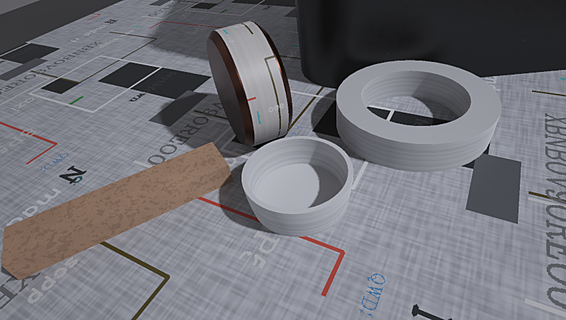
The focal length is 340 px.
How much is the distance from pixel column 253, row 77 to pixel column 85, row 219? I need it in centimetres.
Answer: 13
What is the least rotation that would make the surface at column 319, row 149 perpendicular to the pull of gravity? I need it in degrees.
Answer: 86
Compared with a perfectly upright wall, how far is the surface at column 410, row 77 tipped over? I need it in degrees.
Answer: 0
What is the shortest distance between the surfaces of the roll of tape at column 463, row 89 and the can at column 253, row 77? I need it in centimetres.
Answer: 4
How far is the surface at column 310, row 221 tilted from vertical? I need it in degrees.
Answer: 5
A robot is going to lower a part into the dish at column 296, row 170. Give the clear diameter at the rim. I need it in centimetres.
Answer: 6
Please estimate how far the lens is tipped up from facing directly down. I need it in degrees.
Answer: 49
